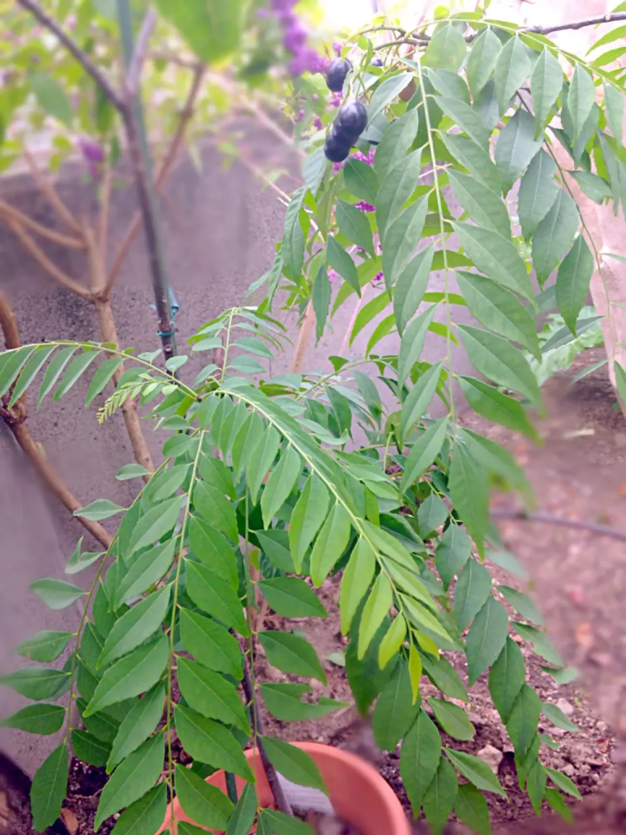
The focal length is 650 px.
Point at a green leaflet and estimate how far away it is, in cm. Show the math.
Location: (470, 492)
Opposite edges: (459, 443), (482, 554)
Span in pixels = √((482 − 459)² + (554 − 443)²) = 113 px
Physical span ≈ 4.5 cm
Depth = focal length × physical span / span in pixels = 650 × 4.5 / 113 = 25.9 cm
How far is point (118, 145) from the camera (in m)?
0.129
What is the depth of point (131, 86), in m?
0.124
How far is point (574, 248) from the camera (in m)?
0.347
